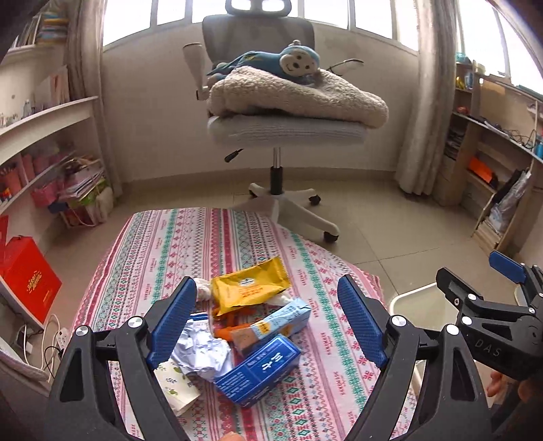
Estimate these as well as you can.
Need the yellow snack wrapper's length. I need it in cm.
12.9 cm
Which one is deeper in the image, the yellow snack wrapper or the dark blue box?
The yellow snack wrapper
